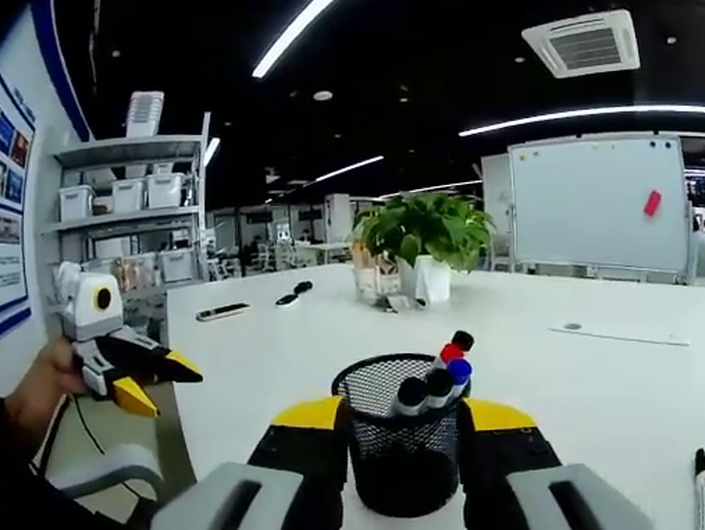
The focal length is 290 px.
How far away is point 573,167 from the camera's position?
0.988 m

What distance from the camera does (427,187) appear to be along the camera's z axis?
5317 millimetres

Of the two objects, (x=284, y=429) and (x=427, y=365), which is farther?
(x=427, y=365)

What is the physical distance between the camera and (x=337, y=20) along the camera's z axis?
5.972 ft

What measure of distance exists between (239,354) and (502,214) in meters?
5.113

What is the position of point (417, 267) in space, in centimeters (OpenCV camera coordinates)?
(16.7, 0.7, 73.8)

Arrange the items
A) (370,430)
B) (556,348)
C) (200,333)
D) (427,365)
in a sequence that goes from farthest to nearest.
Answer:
(200,333) > (556,348) > (427,365) > (370,430)

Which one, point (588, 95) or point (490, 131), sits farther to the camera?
point (490, 131)

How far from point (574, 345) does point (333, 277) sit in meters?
1.149

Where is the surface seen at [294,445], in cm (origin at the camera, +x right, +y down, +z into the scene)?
(-1.6, 4.6, 6.4)

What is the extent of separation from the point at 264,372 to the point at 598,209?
4.450 feet

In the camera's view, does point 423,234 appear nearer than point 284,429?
No

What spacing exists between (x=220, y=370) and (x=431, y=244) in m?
0.522

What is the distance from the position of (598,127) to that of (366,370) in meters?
5.200

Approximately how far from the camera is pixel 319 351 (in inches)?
19.41

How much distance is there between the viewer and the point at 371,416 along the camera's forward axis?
0.140 metres

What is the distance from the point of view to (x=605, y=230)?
2.976 ft

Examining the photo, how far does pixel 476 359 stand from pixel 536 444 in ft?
1.198

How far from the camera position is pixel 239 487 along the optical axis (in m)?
0.045

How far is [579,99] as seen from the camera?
239.0 cm

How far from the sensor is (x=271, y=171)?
5503mm

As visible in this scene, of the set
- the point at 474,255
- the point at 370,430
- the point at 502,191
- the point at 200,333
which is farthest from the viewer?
the point at 502,191

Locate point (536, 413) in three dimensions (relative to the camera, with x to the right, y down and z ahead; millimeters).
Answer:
(187, 158, 234)
